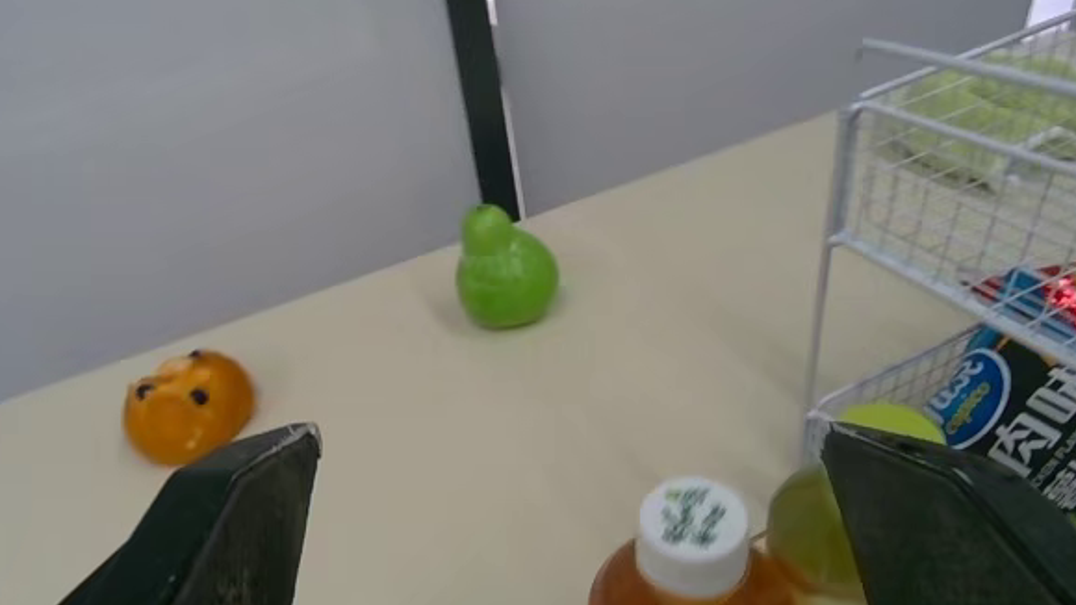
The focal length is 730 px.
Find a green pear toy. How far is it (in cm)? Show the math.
Position in the image: (509, 277)
Edges: (507, 214), (507, 327)
Span in pixels = 327 − 214 = 113 px
Real span ≈ 8.0 cm
Depth = focal length × real span ÷ span in pixels = 730 × 8.0 ÷ 113 = 51.7 cm
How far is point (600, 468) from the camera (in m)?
0.415
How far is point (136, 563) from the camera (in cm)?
6.3
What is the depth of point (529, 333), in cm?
53.2
